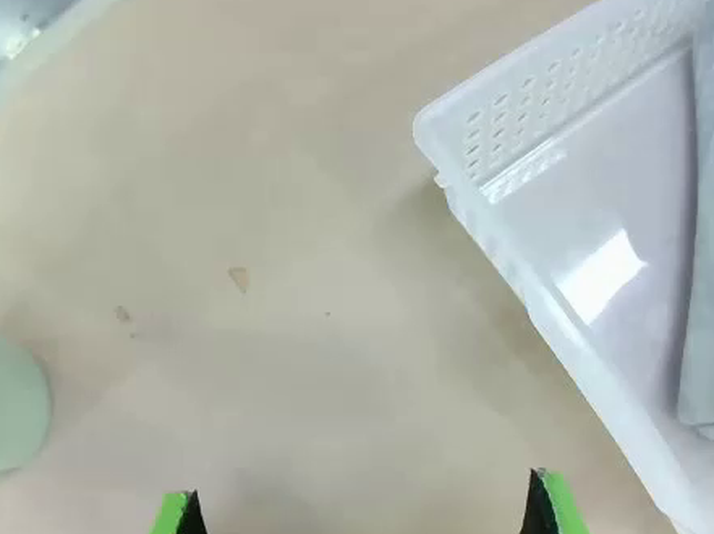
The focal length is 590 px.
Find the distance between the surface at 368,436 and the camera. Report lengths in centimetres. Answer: Looks like 23.7 cm.
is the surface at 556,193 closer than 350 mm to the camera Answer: Yes
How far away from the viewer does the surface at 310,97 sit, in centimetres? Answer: Roughly 27.5 cm.
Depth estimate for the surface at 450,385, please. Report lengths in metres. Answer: That's 0.238 m.
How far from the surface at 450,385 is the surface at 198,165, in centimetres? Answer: Estimated: 15.6 cm.
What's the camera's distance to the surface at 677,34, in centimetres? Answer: Looks like 24.2 cm.
